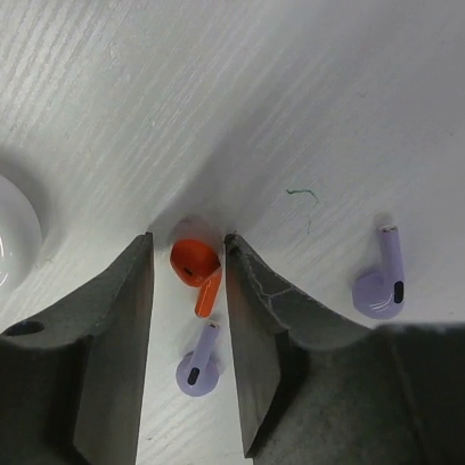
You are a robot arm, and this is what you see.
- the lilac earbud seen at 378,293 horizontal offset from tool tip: right by 2.4 in
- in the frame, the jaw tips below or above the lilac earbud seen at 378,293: above
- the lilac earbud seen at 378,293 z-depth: 5.7 in
